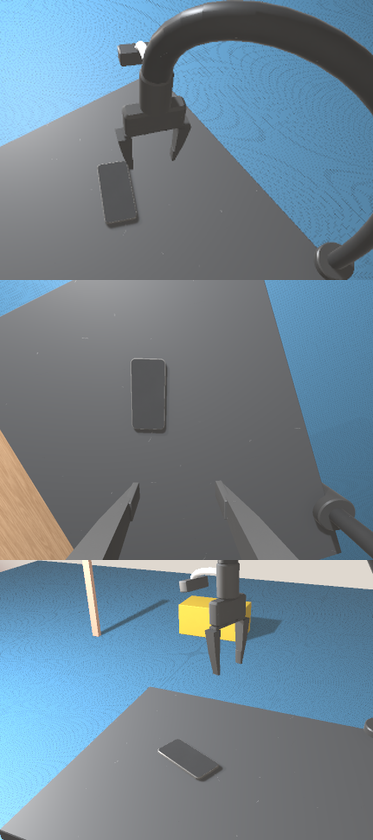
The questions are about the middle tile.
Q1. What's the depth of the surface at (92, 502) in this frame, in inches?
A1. 17.7

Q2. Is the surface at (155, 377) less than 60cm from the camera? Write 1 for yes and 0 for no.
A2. 1

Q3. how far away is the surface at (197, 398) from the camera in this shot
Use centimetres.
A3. 41.3

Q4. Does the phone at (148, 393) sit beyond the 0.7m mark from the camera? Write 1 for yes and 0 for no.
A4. 0

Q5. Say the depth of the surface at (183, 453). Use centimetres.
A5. 43.8

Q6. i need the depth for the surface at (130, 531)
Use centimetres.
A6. 47.4

